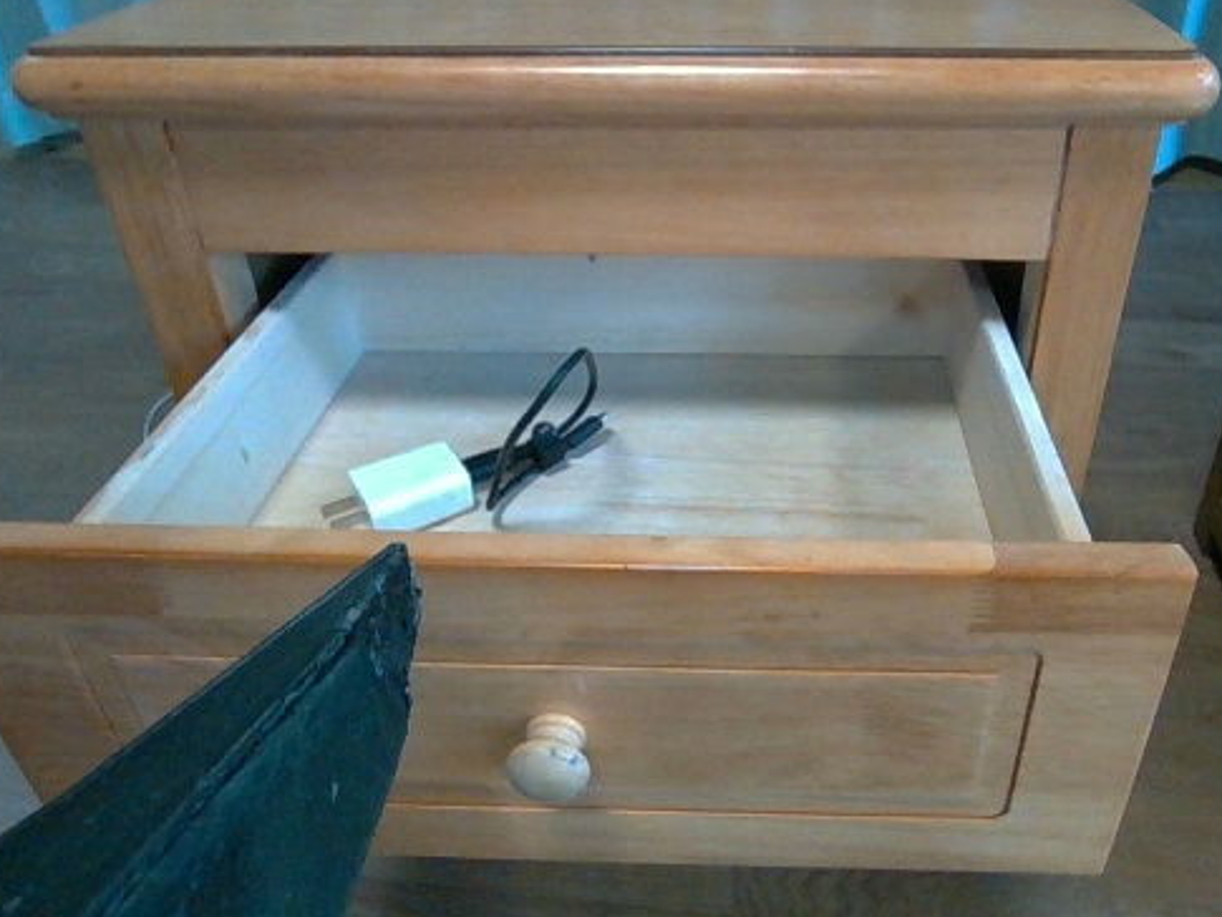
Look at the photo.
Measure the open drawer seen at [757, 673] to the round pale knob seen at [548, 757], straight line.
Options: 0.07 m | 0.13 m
0.07 m

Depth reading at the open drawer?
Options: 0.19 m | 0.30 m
0.30 m

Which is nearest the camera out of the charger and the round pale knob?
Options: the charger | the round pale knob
the round pale knob

